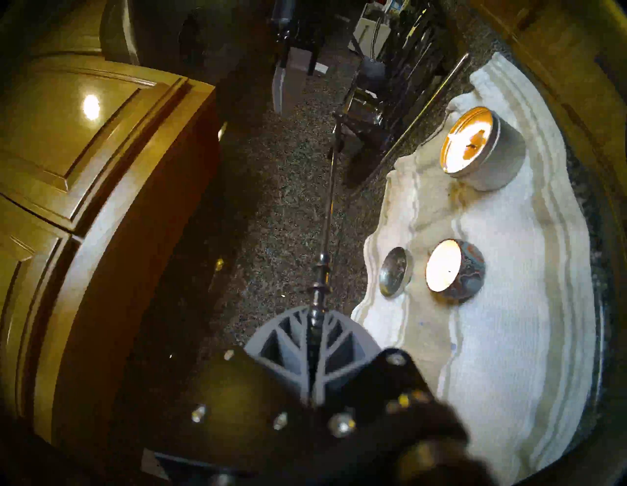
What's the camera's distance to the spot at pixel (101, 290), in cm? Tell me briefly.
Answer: Close to 34.8 cm.
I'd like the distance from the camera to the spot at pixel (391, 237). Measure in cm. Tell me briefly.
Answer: Roughly 43.0 cm from the viewpoint.
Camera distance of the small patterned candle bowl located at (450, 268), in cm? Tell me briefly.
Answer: Roughly 22.5 cm.
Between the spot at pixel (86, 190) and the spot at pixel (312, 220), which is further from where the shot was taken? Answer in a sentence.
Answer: That's the spot at pixel (312, 220).
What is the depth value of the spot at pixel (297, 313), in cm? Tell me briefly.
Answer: Depth: 11.0 cm.
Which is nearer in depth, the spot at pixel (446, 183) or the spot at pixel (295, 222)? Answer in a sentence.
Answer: The closer one is the spot at pixel (446, 183).
